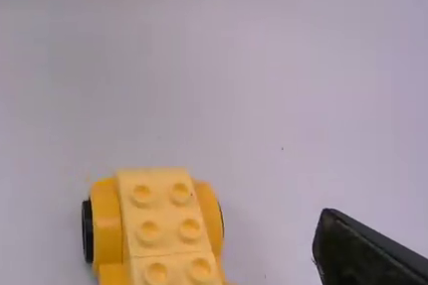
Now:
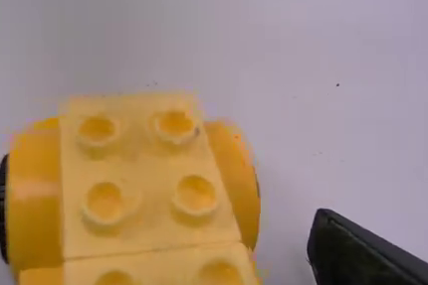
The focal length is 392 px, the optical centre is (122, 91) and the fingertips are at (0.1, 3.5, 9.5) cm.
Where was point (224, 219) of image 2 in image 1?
[204, 241]
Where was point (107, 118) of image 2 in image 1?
[145, 186]
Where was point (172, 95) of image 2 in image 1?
[178, 173]
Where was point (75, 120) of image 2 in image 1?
[129, 186]
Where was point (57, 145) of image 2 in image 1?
[117, 198]
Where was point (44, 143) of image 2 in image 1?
[109, 196]
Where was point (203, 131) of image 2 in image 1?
[194, 194]
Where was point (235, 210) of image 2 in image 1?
[209, 236]
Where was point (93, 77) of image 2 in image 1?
[122, 141]
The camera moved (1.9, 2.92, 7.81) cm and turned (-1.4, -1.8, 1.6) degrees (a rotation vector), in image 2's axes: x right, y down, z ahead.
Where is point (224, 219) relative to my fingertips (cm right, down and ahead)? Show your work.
Match in image 1: (204, 241)
Lens distortion: small
Corrected for the turn = (204, 241) rotated by (1.4, 1.8, -1.6) degrees = (220, 229)
Shift in y = 229 - 219 = 10 px
Pixels from centre = 229 - 91 = 138 px
Depth = (focal length * move down - pixels from centre * move ahead) / shift = (392 * 2.92 - 138 * 7.81) / 10 = (1144.64 - 1077.78) / 10 = 66.86 / 10 = 6.7 cm
Right of the camera = (x - centre x) * depth / focal length = (224 - 122) * 6.7 / 392 = 1.7 cm
Down from the camera = (y - centre y) * depth / focal length = (219 - 91) * 6.7 / 392 = 2.2 cm
From the fingertips = (right, down, depth) - fingertips = (1.7, 2.2, 6.7) - (0.1, 3.5, 9.5) = (1.6, -1.3, -2.8) cm
Between the fingers? no
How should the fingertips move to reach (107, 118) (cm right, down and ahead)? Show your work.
Match in image 1: (145, 186)
Lens distortion: small
Corrected for the turn = (145, 186) rotated by (1.4, 1.8, -1.6) degrees = (160, 175)
Shift in y = 175 - 118 = 57 px
Pixels from centre = 175 - 91 = 84 px
Depth = (focal length * move down - pixels from centre * move ahead) / shift = (392 * 2.92 - 84 * 7.81) / 57 = (1144.64 - 656.04) / 57 = 488.6 / 57 = 8.6 cm
Right of the camera = (x - centre x) * depth / focal length = (107 - 122) * 8.6 / 392 = -0.3 cm
Down from the camera = (y - centre y) * depth / focal length = (118 - 91) * 8.6 / 392 = 0.6 cm
From the fingertips = (right, down, depth) - fingertips = (-0.3, 0.6, 8.6) - (0.1, 3.5, 9.5) = (-0.4, -2.9, -0.9) cm
Between the fingers? no
